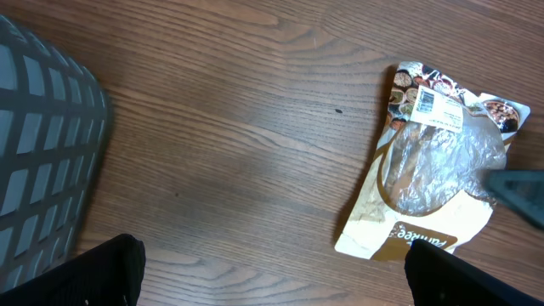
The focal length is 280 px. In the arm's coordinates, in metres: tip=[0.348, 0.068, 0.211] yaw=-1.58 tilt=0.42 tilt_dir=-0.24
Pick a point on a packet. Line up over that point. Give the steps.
Packet: at (423, 201)
Where the gripper would land: (252, 173)
Gap right in the image ~ 0.173 m
Gap up in the image ~ -0.021 m
Image right, in the arm's axes = (cos(yaw), sin(yaw)) = (cos(-1.58), sin(-1.58)) = (-0.009, -1.000)
Image up, in the arm's axes = (-sin(yaw), cos(yaw)) = (1.000, -0.009)
Move = gap right * image right + gap up * image up = 0.173 * (-0.009, -1.000) + (-0.021) * (1.000, -0.009) = (-0.023, -0.173) m
Target = tip + move = (0.348, 0.068) + (-0.023, -0.173) = (0.325, -0.105) m
Length of the move = sqrt((-0.023)**2 + (-0.173)**2) = 0.175 m
Lined up to begin with (within 0.02 m)? 0.175 >= 0.02, so no
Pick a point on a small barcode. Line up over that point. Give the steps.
Small barcode: at (427, 97)
Where the gripper would land: (252, 173)
Gap right in the image ~ 0.180 m
Gap up in the image ~ 0.085 m
Image right, in the arm's axes = (cos(yaw), sin(yaw)) = (cos(-1.58), sin(-1.58)) = (-0.009, -1.000)
Image up, in the arm's axes = (-sin(yaw), cos(yaw)) = (1.000, -0.009)
Move = gap right * image right + gap up * image up = 0.180 * (-0.009, -1.000) + 0.085 * (1.000, -0.009) = (0.083, -0.181) m
Target = tip + move = (0.348, 0.068) + (0.083, -0.181) = (0.431, -0.113) m
Length of the move = sqrt(0.083**2 + (-0.181)**2) = 0.199 m
Lined up to begin with (within 0.02 m)? 0.199 >= 0.02, so no
